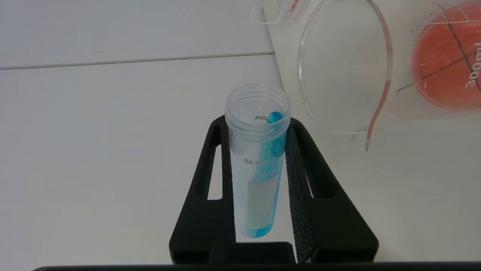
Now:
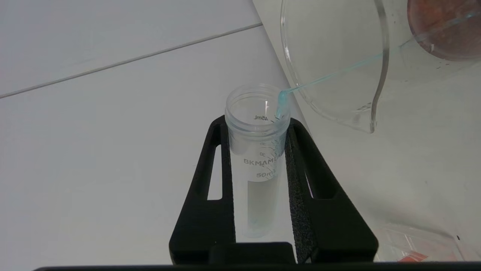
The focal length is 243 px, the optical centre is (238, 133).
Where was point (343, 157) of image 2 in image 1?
hidden
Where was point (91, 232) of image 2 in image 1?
[68, 218]
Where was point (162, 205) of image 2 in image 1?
[147, 204]
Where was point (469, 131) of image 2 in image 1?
[448, 172]
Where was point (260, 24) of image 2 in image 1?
[273, 53]
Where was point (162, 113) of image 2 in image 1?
[165, 114]
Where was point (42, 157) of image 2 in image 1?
[38, 133]
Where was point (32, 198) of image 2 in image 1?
[18, 173]
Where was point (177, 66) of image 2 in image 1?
[188, 74]
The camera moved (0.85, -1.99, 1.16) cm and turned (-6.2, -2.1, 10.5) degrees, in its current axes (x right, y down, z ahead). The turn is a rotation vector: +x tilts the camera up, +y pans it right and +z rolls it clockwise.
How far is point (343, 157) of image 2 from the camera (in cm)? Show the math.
Match in image 1: hidden, so can't triangulate
Estimated depth ≈ 34.8 cm
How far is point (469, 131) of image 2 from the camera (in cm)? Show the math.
Match in image 1: (448, 172)
Lens distortion: small
With the camera's turn undone = (448, 172) rotated by (6.2, 2.1, -10.5) degrees = (465, 106)
Shift in y = 106 - 131 = -25 px
Pixels from centre = 106 - 133 = -27 px
Depth = (focal length · move down - pixels from centre · move ahead) / shift = (243 · (-1.99) - (-27) · 1.16) / (-25) = (-483.57 - (-31.32)) / (-25) = -452.25 / (-25) = 18.1 cm
